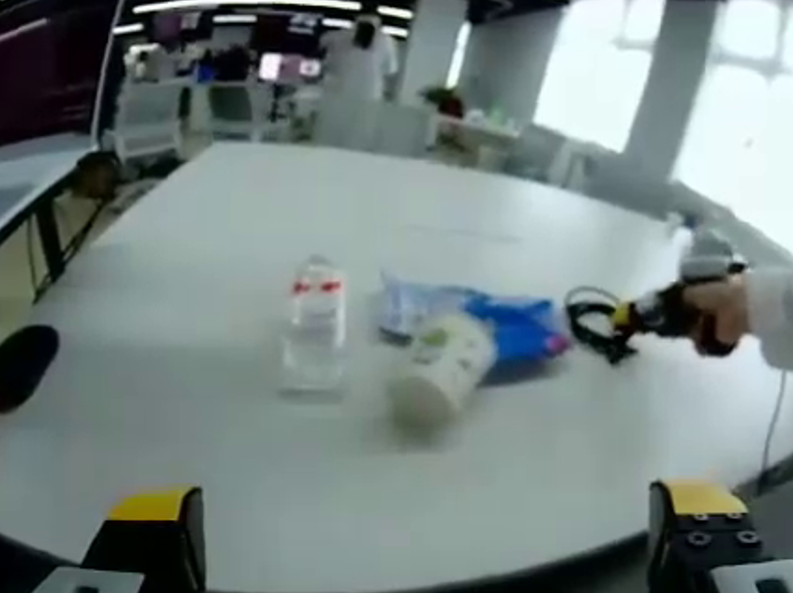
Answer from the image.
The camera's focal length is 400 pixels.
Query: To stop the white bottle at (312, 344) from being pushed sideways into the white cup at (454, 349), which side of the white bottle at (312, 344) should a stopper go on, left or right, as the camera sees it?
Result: right
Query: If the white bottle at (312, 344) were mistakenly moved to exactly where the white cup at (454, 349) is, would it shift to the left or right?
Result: right
